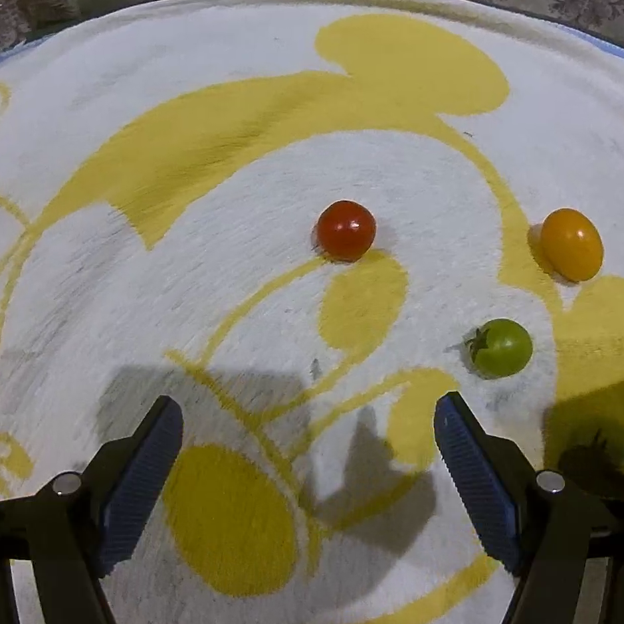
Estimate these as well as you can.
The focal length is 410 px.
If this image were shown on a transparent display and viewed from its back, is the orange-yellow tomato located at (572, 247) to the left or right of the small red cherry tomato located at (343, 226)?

left

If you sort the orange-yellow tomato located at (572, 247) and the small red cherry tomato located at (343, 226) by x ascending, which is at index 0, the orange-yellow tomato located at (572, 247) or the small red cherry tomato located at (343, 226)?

the small red cherry tomato

